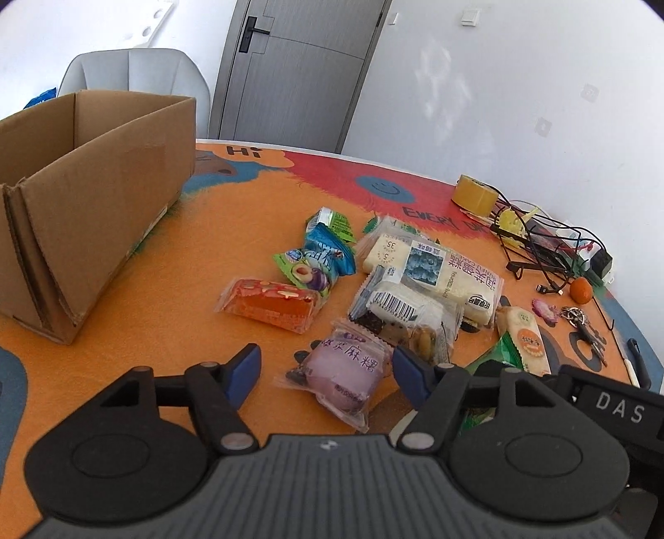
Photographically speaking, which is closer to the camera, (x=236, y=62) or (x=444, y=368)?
(x=444, y=368)

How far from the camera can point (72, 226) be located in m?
0.103

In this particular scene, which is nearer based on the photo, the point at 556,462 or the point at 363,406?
the point at 556,462

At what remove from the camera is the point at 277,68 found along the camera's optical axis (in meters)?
1.456

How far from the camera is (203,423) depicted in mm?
65

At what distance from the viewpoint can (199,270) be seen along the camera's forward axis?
0.205 m

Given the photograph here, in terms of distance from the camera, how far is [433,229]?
0.374 metres

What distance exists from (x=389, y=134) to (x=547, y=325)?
1.358 meters

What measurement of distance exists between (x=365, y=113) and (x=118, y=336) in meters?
1.801

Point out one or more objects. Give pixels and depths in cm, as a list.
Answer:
- purple mochi packet [342,371]: 14.6 cm
- cardboard box [83,191]: 10.7 cm
- cartoon mat [174,265]: 20.0 cm

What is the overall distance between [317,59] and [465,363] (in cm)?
185.5

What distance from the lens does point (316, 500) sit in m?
0.044

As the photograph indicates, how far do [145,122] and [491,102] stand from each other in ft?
3.514

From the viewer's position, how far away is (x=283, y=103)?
63.48 inches

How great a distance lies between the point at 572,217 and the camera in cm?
60.7

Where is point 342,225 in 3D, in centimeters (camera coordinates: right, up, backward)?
(1.2, 4.3, -25.1)

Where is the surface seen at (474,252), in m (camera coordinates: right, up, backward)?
(0.186, 0.033, -0.361)

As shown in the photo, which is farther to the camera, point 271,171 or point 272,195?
point 271,171
